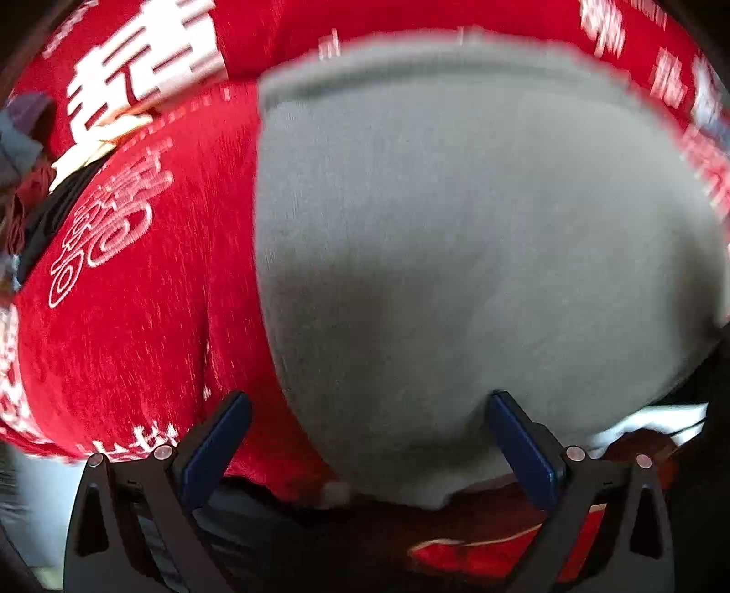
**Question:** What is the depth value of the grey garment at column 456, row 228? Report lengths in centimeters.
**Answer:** 11.0 cm

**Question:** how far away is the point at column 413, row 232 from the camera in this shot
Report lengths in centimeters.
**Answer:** 11.2 cm

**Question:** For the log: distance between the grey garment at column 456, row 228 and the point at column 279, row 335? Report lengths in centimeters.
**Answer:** 8.7 cm

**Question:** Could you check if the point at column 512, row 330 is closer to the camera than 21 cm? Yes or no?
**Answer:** Yes

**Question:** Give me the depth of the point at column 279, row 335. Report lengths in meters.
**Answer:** 0.117 m

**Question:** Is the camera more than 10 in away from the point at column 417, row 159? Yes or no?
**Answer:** No

